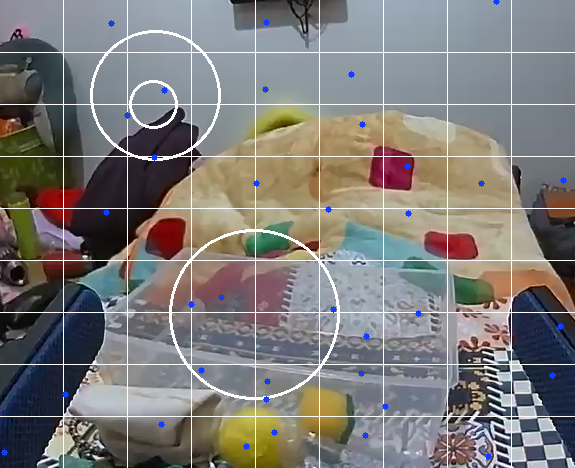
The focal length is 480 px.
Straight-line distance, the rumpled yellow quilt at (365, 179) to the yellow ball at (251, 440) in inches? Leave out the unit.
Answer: 27.5
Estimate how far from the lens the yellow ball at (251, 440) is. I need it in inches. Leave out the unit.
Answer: 11.2
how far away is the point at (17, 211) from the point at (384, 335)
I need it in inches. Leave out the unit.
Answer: 42.2
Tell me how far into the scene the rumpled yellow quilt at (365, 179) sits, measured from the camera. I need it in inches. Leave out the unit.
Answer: 36.3
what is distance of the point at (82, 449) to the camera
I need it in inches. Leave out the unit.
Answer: 12.4
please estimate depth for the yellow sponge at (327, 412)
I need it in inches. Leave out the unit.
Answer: 10.6
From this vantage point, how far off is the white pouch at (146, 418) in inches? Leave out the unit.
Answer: 10.6
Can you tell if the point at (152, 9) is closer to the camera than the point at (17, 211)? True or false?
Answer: False
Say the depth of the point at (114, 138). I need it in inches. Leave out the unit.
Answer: 76.6
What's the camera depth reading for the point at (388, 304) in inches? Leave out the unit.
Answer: 19.5
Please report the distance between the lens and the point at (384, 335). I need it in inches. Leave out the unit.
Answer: 18.6
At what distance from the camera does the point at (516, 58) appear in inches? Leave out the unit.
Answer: 60.3
